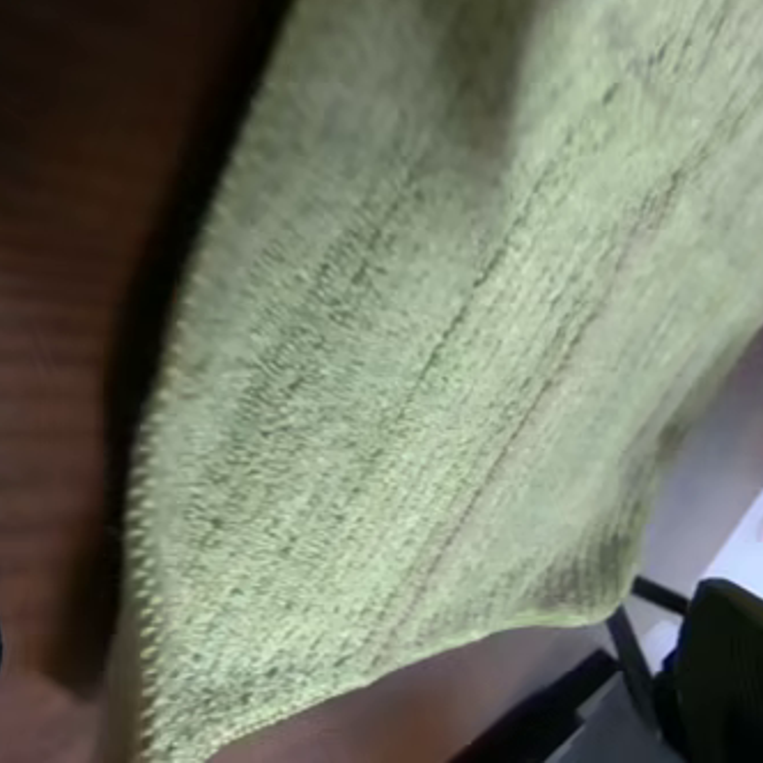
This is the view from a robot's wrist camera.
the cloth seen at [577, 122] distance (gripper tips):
10.2 cm
